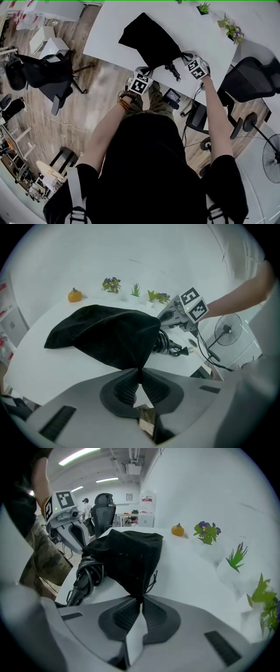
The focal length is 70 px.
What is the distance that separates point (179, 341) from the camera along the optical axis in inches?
11.11

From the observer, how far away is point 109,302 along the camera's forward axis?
0.394 meters

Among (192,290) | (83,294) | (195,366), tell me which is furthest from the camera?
(83,294)

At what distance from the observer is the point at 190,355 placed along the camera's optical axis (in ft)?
0.755

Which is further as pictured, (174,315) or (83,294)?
(83,294)

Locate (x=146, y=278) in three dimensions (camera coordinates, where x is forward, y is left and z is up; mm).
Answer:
(428, -53, 453)

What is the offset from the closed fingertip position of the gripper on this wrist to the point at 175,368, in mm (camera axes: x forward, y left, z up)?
(59, -96, -43)

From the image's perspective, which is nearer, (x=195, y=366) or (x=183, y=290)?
(x=195, y=366)

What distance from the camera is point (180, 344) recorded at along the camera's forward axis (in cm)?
26.7

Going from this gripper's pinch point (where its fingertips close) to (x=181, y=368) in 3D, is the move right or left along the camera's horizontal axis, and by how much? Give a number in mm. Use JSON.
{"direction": "right", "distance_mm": 120}

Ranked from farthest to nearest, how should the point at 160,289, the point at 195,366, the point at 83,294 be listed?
the point at 160,289 > the point at 83,294 > the point at 195,366

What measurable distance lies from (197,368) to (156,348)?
0.630ft

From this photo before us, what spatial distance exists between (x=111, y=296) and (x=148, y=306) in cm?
29.8

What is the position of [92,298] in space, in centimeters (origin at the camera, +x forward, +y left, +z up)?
(39.5, 35.8, 28.5)

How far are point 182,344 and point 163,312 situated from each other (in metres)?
0.170

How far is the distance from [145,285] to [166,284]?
215mm

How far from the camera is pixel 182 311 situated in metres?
0.182

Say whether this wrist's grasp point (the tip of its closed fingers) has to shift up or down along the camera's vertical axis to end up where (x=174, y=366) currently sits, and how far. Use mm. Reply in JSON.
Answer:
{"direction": "down", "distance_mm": 38}

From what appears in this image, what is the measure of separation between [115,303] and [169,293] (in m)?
0.531

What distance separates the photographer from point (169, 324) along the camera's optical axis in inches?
8.12

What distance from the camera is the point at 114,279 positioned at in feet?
1.085

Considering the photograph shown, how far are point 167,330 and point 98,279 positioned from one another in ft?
1.867

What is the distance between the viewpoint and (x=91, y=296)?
0.395 metres

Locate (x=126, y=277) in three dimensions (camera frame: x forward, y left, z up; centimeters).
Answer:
(38.5, 9.5, 43.1)

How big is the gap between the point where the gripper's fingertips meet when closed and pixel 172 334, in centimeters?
26.2

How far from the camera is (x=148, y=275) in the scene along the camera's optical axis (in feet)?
1.349
